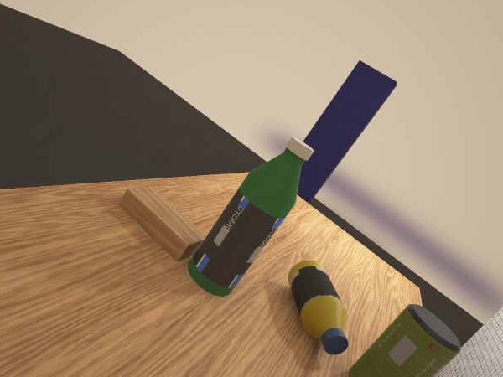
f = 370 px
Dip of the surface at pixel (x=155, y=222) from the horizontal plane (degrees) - 89 degrees
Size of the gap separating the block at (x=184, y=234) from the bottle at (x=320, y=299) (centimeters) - 14.5 centimeters
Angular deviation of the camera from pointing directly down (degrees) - 74 degrees
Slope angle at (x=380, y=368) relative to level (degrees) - 90 degrees
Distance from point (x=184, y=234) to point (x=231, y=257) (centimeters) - 7.8 centimeters
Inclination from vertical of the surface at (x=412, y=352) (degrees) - 0 degrees
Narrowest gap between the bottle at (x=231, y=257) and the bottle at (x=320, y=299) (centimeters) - 9.4 centimeters
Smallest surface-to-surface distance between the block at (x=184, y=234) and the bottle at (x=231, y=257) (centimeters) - 0.5 centimeters
